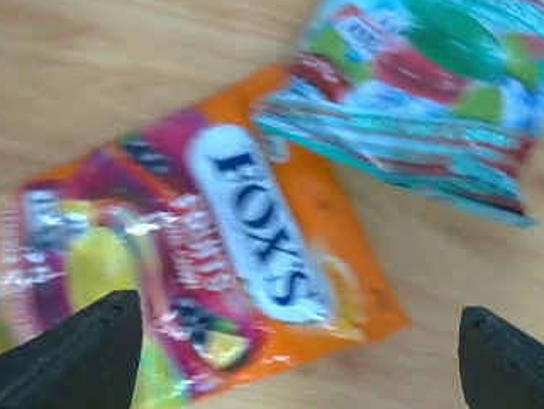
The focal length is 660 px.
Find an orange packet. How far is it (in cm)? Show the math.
Position in the image: (231, 226)
Opposite edges: (113, 141), (215, 390)
Span in the image = √((215 - 113)² + (390 - 141)²) = 269 px
Physical span ≈ 11.8 cm
Depth = focal length · physical span / span in the image = 660 · 11.8 / 269 = 29.0 cm
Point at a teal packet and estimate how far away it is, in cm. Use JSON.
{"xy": [461, 22], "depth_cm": 30.0}
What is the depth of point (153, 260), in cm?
28.1
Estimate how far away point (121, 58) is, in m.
0.317
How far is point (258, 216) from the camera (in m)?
0.291
